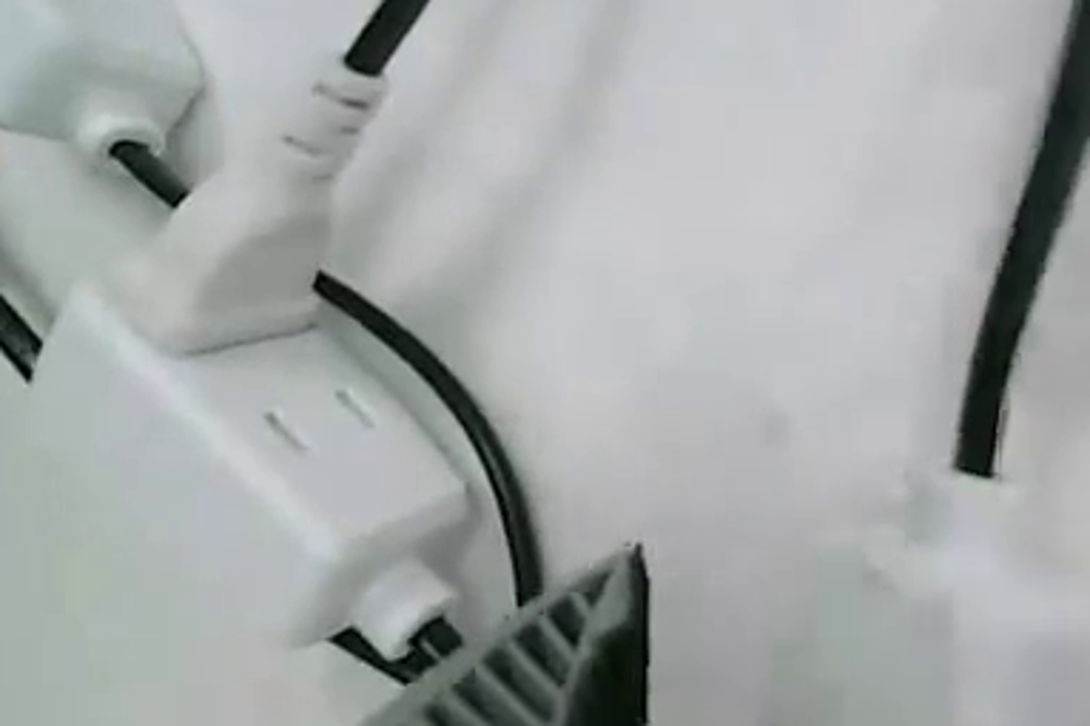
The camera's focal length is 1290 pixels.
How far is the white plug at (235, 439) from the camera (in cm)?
16.8
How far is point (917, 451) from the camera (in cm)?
13.8
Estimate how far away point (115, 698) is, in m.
0.228
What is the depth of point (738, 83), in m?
0.145
